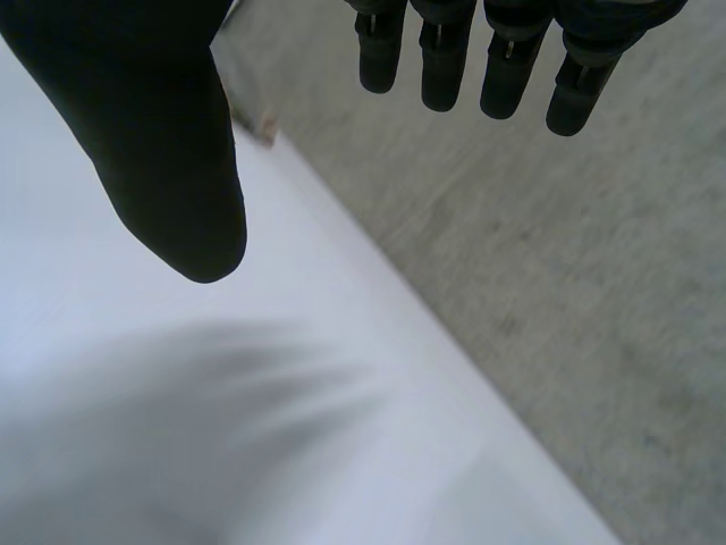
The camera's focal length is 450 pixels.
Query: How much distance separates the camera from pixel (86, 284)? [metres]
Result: 0.201m.
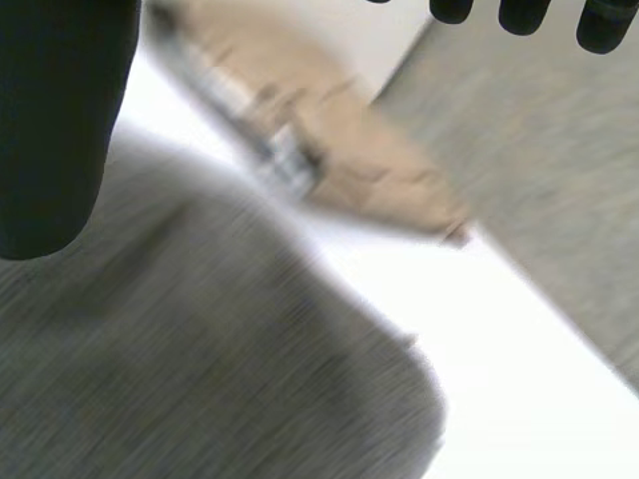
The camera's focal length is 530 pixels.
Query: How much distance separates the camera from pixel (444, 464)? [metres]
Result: 0.294m.
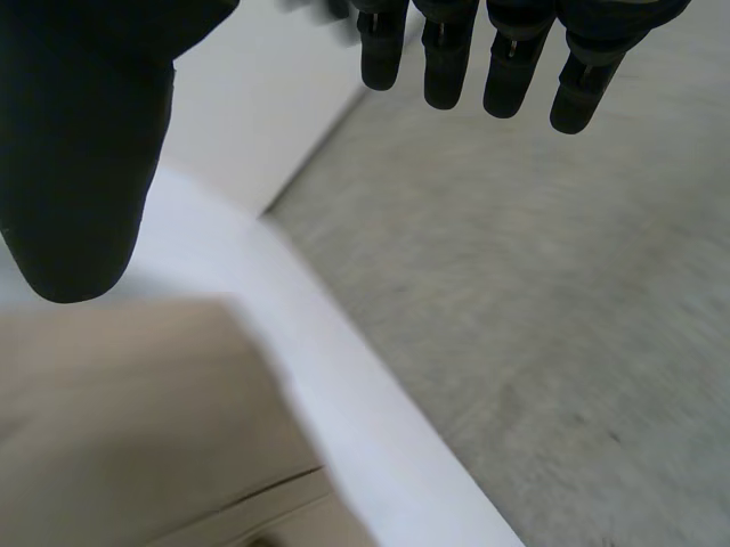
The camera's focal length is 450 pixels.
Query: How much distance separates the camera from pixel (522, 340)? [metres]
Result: 0.603m.
